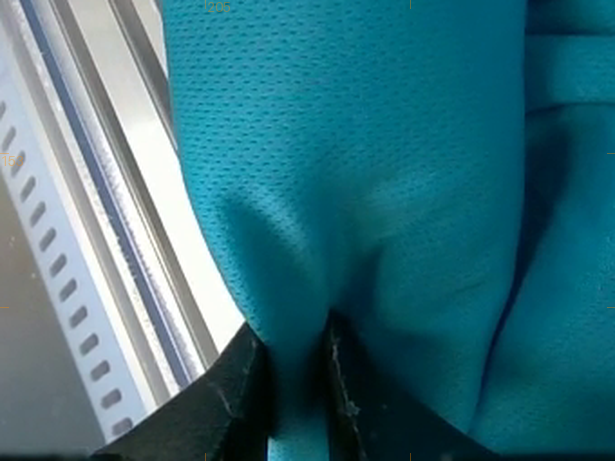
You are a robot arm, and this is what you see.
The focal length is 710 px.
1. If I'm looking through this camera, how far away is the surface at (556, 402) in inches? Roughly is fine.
5 in
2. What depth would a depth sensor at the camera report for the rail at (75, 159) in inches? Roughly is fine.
9 in
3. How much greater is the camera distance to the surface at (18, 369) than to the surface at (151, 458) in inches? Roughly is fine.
9 in
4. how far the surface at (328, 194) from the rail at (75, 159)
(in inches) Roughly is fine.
6 in
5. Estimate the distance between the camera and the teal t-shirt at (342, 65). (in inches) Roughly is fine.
4 in
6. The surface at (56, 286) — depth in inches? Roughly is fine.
11 in
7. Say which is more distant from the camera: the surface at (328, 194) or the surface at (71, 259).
the surface at (71, 259)
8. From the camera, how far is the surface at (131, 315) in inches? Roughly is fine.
9 in
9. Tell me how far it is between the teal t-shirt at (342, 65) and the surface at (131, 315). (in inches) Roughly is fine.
6 in
